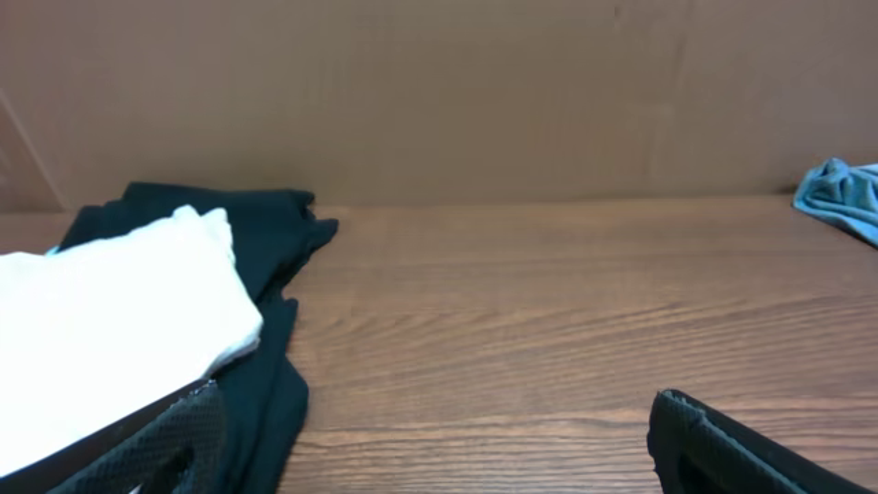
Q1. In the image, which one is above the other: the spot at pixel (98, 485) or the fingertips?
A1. The fingertips.

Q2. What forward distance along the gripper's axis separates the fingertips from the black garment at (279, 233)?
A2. 37.4 centimetres.

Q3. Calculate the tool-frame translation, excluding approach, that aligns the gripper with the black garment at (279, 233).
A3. 17.7 centimetres left and 12.7 centimetres down.

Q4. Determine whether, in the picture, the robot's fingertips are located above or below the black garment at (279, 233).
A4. Below.

